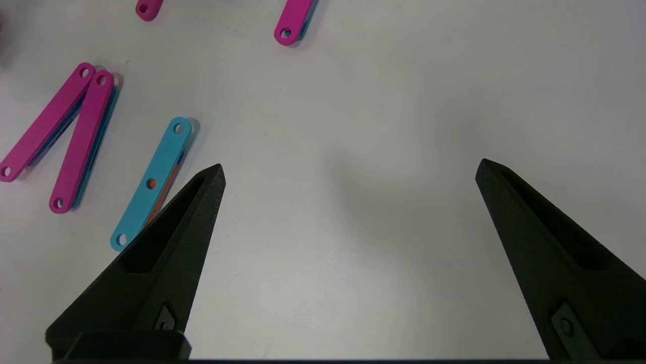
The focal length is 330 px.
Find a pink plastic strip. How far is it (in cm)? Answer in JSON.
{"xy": [99, 91], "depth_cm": 28.3}
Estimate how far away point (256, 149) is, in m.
0.267
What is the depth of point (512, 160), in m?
0.237
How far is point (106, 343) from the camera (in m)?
0.062
